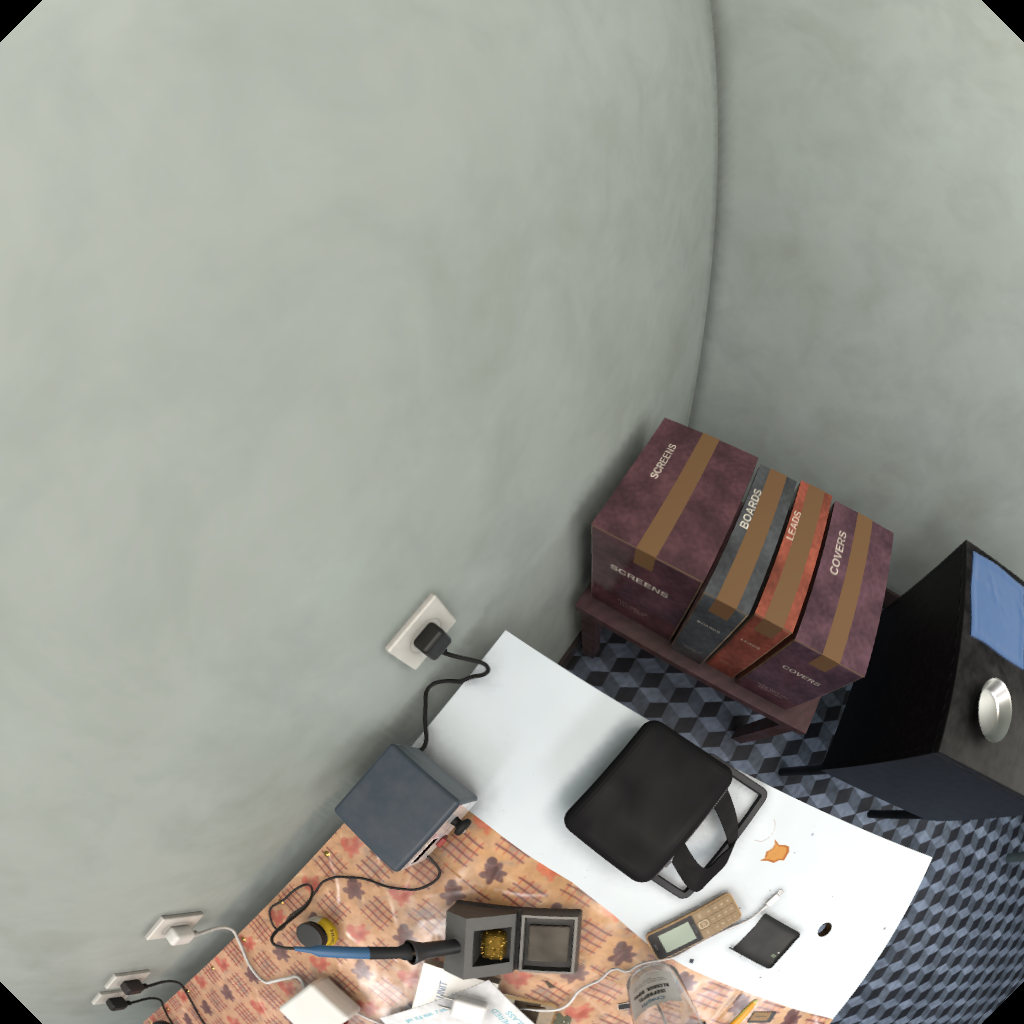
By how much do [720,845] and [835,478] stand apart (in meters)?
1.071

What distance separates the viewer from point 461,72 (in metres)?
0.177

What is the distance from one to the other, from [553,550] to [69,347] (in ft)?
2.257

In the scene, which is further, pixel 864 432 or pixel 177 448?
pixel 864 432

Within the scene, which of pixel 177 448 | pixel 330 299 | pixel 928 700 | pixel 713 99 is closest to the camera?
pixel 177 448

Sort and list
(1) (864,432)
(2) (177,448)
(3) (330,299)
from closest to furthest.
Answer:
(2) (177,448), (3) (330,299), (1) (864,432)

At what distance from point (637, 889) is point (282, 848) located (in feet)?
1.629

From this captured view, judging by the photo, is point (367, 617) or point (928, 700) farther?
point (928, 700)

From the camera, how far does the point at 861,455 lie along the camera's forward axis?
0.867 m

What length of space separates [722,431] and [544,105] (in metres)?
1.132

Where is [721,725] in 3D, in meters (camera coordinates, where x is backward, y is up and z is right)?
(-1.055, -0.653, 0.641)

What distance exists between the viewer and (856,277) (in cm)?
57.8

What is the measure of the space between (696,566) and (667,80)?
0.757 m

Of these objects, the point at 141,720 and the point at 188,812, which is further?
the point at 188,812

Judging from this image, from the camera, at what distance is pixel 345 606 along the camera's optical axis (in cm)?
35.1

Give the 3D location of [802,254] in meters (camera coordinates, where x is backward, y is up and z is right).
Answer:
(-0.634, 0.560, 0.632)

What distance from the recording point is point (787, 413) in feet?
3.171

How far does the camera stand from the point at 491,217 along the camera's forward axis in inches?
11.03

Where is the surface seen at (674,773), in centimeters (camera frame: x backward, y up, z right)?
(-36.0, -27.7, 17.2)

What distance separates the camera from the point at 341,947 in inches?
9.32

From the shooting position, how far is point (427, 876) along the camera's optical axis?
39.2 centimetres

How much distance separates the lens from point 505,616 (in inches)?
26.51

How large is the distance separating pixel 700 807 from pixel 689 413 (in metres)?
1.131
